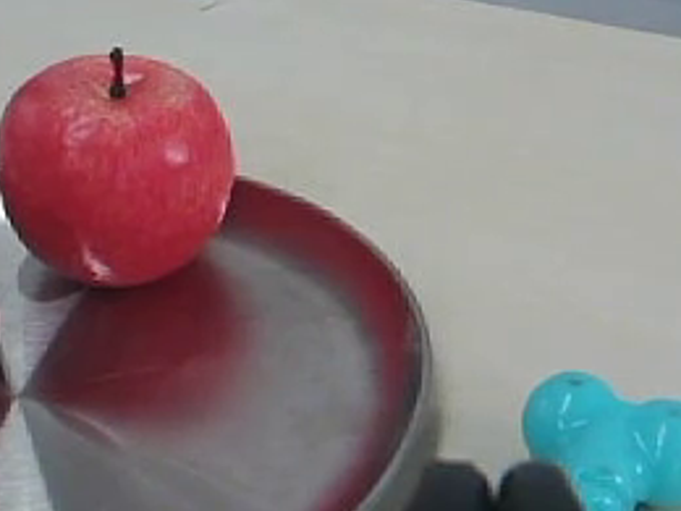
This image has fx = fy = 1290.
Q: what's the real distance point (286, 53) to point (281, 491)
A: 325 millimetres
Q: what's the real distance point (530, 169) to point (205, 218)
A: 162 millimetres
Q: what's the real distance point (66, 276) to point (595, 43)
A: 332 millimetres
Q: Distance from camera to point (595, 43): does it exceed 900 millimetres?
A: nope
Q: What depth would a depth sensor at the camera report for point (66, 276)?
A: 461 millimetres
